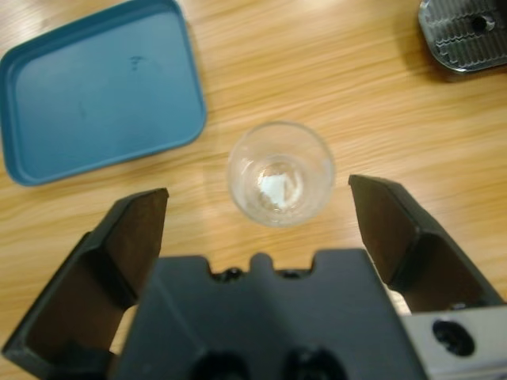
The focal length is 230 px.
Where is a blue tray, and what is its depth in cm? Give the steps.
Position in the image: (101, 91)
Opposite edges: (75, 21), (114, 163)
Span in the image = sqrt((114 - 75)^2 + (163 - 21)^2) = 147 px
Real span ≈ 17.0 cm
Distance = focal length * real span / span in the image = 230 * 17.0 / 147 = 26.6 cm
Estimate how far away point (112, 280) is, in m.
0.078
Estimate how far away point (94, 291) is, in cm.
7.3
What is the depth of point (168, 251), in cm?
25.2
